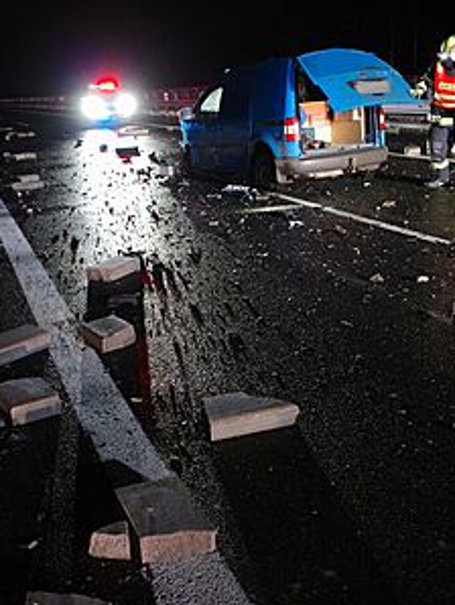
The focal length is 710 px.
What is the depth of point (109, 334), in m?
4.812
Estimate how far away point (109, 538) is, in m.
2.684
